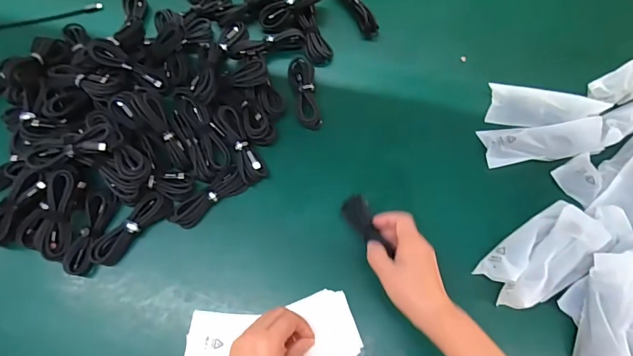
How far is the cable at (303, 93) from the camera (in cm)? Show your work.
Edges: (299, 57), (310, 129)
Actual size ≈ 10.5 cm
Size in pixels = √((310 − 299)² + (129 − 57)²) = 73 px
Focal length ≈ 400 px
Distance = focal length × actual size ÷ size in pixels = 400 × 10.5 ÷ 73 = 57.5 cm
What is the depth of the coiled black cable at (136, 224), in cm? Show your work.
Edges: (94, 263), (166, 197)
Actual size ≈ 12.3 cm
Size in pixels = √((166 − 94)² + (263 − 197)²) = 98 px
Distance = focal length × actual size ÷ size in pixels = 400 × 12.3 ÷ 98 = 50.2 cm
